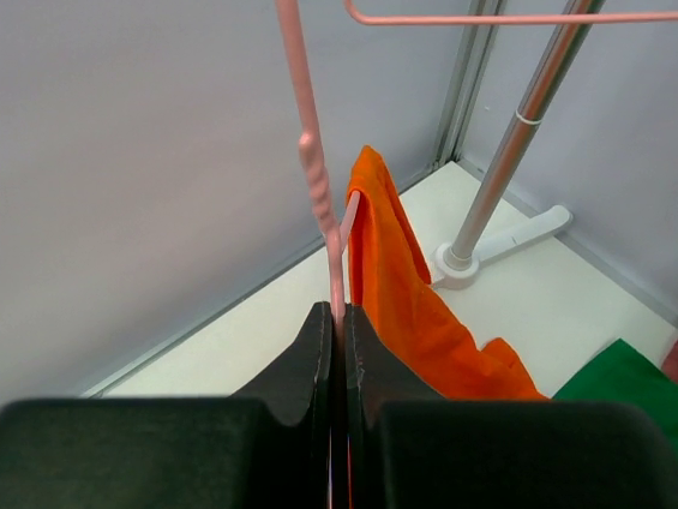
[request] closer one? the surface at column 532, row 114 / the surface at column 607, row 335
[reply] the surface at column 532, row 114
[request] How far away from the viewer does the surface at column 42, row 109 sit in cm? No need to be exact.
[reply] 31 cm
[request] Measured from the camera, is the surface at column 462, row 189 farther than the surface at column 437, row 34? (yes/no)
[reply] yes
